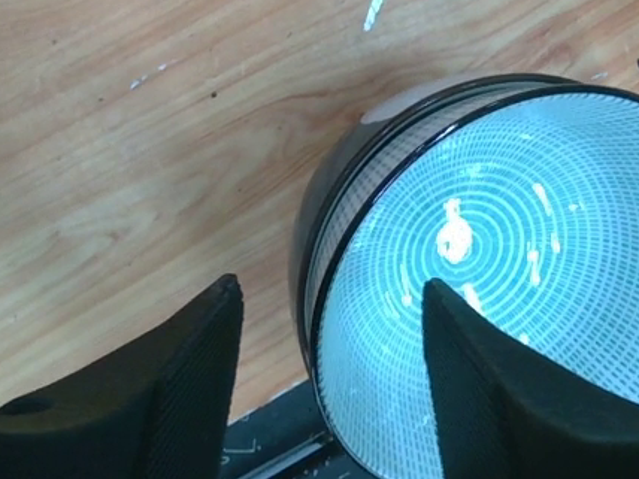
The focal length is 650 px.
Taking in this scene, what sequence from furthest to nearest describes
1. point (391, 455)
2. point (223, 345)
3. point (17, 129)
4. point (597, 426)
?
point (17, 129)
point (391, 455)
point (223, 345)
point (597, 426)

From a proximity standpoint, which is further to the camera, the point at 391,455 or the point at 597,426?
the point at 391,455

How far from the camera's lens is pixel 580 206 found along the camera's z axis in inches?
6.92

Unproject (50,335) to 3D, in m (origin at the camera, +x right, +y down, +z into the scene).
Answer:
(-0.089, 0.031, 0.215)

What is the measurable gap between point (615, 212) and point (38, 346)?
18.3 cm

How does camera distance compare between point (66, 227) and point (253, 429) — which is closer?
point (66, 227)

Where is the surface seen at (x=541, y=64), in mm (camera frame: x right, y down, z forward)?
(76, -60, 216)

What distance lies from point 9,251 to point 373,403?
124 millimetres

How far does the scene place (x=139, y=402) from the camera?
0.079m

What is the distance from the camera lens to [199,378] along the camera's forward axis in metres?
0.101

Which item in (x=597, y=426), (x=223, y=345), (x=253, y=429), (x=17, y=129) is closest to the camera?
(x=597, y=426)

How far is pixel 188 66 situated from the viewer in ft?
0.647

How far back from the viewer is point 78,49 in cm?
19.1

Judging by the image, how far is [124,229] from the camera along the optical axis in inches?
8.21

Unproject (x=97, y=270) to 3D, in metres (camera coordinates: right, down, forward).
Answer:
(-0.072, 0.010, 0.211)

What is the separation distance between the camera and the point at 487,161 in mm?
169

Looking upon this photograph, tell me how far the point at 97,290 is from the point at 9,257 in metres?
0.029

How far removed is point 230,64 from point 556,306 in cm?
12.3

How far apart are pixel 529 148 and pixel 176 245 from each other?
0.376 ft

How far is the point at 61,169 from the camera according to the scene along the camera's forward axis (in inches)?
7.87

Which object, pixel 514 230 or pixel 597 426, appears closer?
pixel 597 426

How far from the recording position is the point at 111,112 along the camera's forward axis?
7.77 inches
